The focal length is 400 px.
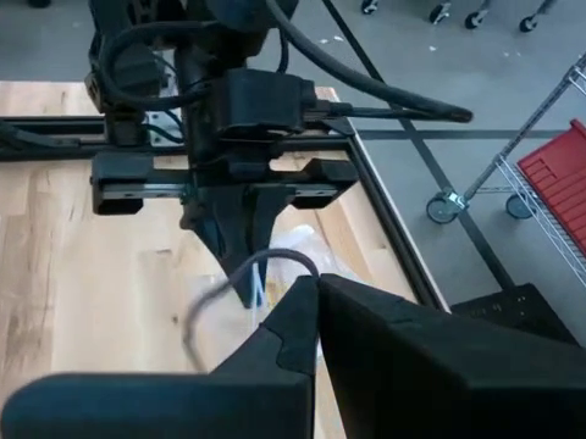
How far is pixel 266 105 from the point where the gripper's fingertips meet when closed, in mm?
142

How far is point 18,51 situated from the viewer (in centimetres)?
174.3

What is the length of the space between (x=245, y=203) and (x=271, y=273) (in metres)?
0.270

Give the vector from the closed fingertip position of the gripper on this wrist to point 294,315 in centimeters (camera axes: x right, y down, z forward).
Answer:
(-0.6, 0.0, -3.0)

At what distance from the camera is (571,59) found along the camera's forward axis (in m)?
3.093

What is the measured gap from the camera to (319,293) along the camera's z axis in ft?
0.311

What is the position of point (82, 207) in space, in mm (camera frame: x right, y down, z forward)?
(-283, -15, 517)

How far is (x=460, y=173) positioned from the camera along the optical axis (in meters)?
1.929

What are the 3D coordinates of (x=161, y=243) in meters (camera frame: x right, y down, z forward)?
(-0.172, 0.031, 0.511)

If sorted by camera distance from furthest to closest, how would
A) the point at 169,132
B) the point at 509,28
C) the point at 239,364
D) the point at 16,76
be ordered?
1. the point at 509,28
2. the point at 16,76
3. the point at 169,132
4. the point at 239,364

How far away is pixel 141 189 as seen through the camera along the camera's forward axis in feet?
0.786

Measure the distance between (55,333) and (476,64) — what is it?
3.019 m

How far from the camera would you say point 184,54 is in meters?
0.281

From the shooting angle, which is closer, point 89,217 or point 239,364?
point 239,364

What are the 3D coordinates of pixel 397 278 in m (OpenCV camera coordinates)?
(0.147, 0.084, 0.563)

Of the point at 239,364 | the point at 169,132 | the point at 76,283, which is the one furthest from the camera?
the point at 169,132

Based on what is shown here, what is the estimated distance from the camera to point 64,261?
0.465m

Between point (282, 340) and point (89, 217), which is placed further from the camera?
point (89, 217)

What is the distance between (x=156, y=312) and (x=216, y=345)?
0.263 ft

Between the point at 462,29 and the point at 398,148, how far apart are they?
5.722 ft

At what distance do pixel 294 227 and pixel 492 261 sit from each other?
51.96 inches

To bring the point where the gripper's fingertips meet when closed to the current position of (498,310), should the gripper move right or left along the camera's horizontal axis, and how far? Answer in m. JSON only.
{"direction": "right", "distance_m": 0.382}

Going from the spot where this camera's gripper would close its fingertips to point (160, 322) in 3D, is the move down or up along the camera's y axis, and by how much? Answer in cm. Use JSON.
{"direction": "down", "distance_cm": 10.0}

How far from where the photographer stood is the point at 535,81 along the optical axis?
9.071ft

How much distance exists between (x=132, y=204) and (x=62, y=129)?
403mm

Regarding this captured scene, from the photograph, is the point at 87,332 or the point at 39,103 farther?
the point at 39,103

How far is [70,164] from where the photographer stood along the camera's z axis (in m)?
0.555
